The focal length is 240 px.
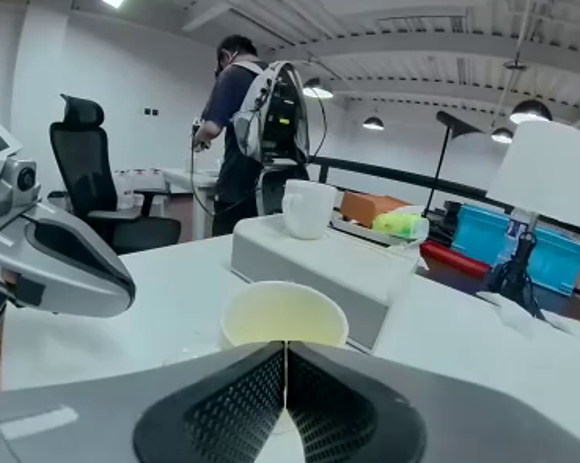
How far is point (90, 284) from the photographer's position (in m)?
0.12

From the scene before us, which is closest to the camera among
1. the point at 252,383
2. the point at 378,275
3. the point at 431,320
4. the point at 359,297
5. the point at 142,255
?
the point at 252,383

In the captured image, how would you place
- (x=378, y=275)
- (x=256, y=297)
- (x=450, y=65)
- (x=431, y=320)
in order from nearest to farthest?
(x=256, y=297) → (x=378, y=275) → (x=431, y=320) → (x=450, y=65)

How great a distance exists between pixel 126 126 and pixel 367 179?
14.287 ft

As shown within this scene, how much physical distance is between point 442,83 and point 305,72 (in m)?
2.82

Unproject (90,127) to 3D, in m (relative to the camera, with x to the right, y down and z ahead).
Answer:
(-1.112, -0.577, 1.014)

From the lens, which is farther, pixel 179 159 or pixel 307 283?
pixel 179 159

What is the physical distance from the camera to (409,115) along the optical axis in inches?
187.77

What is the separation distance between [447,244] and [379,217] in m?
0.30

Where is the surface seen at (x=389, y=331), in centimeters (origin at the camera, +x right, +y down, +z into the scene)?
(12.7, 13.0, 28.0)

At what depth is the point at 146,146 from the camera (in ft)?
10.18

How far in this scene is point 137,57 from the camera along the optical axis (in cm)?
253.5

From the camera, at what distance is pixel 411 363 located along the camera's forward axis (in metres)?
0.23

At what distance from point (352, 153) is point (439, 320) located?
596.4cm

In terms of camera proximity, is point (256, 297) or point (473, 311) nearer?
point (256, 297)

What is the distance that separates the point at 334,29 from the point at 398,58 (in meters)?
1.26

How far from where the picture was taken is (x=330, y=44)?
335.2 cm

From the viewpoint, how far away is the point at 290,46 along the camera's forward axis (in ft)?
12.61

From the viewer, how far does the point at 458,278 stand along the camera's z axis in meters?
0.48

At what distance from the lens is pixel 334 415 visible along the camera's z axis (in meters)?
0.07

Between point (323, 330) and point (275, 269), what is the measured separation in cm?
14.1

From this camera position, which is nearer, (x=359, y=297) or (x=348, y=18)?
(x=359, y=297)

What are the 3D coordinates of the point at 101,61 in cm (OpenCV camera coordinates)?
(-249.8, -225.6, 220.2)
